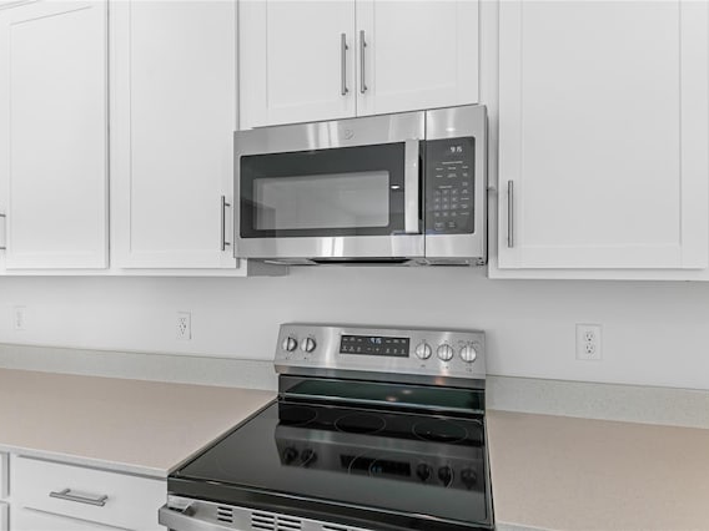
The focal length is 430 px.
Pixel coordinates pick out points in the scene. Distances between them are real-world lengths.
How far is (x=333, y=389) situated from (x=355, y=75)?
1.01 m

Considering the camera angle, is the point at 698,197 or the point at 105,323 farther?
the point at 105,323

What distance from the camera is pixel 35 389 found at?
170cm

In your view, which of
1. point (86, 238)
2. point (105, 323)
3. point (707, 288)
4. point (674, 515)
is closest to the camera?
point (674, 515)

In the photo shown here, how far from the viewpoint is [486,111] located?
3.63 ft

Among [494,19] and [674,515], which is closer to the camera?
[674,515]

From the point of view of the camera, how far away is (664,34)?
3.29ft

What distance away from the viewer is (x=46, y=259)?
5.19 feet

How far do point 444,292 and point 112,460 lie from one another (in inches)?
41.5

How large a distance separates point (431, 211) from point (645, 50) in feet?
2.07

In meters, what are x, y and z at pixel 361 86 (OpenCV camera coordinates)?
(0.02, -0.51, 1.23)

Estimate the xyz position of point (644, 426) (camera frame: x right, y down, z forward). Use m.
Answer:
(0.85, 0.47, 1.24)

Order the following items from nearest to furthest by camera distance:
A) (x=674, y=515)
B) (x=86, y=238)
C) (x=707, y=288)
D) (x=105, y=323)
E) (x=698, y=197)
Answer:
(x=674, y=515), (x=698, y=197), (x=707, y=288), (x=86, y=238), (x=105, y=323)

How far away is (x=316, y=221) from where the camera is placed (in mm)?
1235

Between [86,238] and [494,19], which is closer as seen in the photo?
[494,19]

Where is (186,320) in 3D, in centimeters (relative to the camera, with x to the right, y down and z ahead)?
(-69, 23, 178)

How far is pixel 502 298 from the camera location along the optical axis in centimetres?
141

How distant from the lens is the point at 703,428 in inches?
48.0

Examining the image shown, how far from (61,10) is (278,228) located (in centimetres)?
117

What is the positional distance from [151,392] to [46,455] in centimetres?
52

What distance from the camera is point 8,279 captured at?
6.81 ft

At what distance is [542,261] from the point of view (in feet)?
3.59

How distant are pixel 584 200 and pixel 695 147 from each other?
0.26 meters
